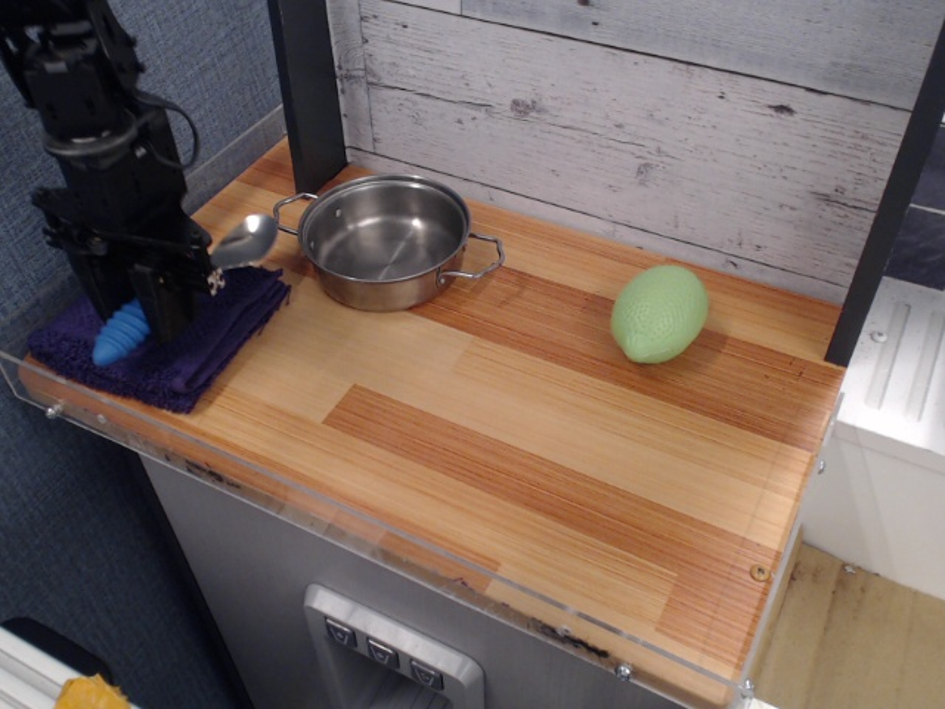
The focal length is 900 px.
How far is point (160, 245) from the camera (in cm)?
41.9
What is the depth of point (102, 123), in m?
0.377
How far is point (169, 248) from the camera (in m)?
0.417
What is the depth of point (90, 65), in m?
0.360
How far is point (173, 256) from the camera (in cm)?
41.9
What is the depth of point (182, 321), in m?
0.453
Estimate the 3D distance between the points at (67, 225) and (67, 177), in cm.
5.4
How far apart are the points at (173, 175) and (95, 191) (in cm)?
4.1
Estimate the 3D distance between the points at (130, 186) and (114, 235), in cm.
2.4
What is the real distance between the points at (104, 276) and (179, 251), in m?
0.049
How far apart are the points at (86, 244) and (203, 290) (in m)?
0.065
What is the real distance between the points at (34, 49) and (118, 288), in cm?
12.6
